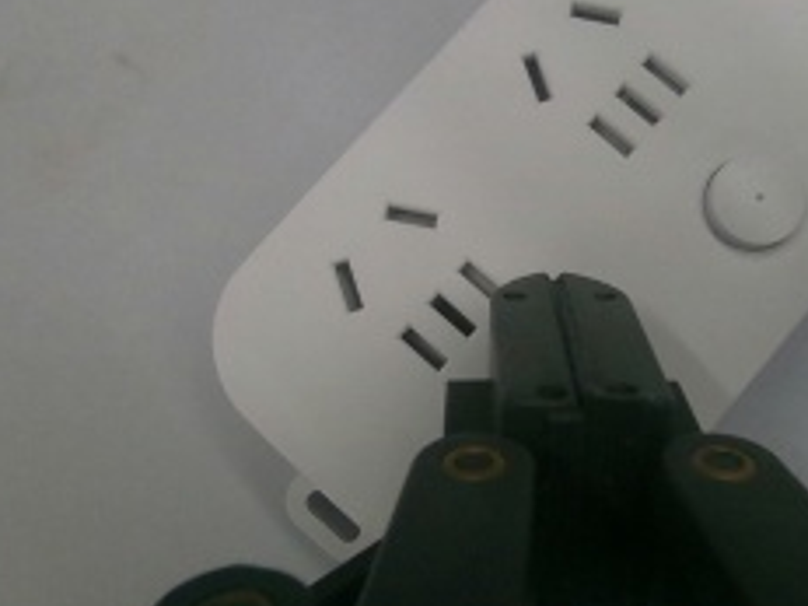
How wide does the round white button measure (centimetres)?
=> 1.4
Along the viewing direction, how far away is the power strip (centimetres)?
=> 11.4
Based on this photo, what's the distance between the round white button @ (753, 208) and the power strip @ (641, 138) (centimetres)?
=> 1.9
